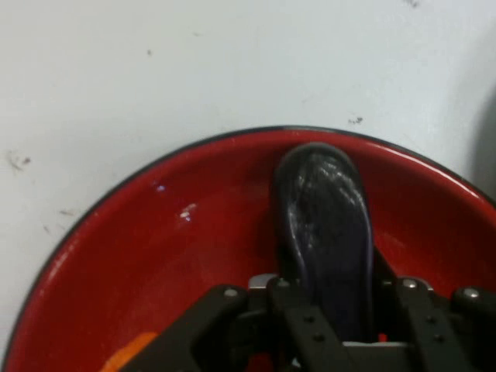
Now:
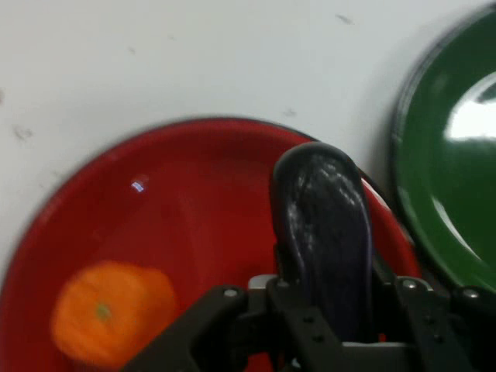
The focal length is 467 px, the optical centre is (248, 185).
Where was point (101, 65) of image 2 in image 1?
[114, 74]
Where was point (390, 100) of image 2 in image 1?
[482, 96]
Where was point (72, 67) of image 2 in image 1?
[78, 78]
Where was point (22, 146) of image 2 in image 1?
[19, 177]
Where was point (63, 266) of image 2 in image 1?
[78, 332]
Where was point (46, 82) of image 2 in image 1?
[48, 98]
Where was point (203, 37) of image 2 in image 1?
[237, 34]
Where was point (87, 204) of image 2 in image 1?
[106, 247]
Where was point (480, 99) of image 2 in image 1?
out of view
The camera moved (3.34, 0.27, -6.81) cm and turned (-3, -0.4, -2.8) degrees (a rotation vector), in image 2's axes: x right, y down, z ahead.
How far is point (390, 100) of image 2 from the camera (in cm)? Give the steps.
Match in image 1: (482, 96)
Lens distortion: small
Without the rotation = (482, 96) rotated by (3, 0.4, 2.8) degrees = (493, 82)
Shift in x = 493 - 390 = 103 px
Pixels from centre = 493 - 248 = 245 px
Depth = (focal length · move right - pixels from centre · move ahead) / shift = (467 · 3.34 - 245 · (-6.81)) / 103 = (1559.78 - (-1668.45)) / 103 = 3228.23 / 103 = 31.3 cm
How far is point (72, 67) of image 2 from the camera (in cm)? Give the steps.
Match in image 1: (78, 78)
Lens distortion: small
Without the rotation = (78, 78) rotated by (3, 0.4, 2.8) degrees = (85, 44)
Shift in y = 44 - 67 = -23 px
Pixels from centre = 44 - 185 = -141 px
Depth = (focal length · move down - pixels from centre · move ahead) / shift = (467 · 0.27 - (-141) · (-6.81)) / (-23) = (126.09 - 960.21) / (-23) = -834.12 / (-23) = 36.3 cm
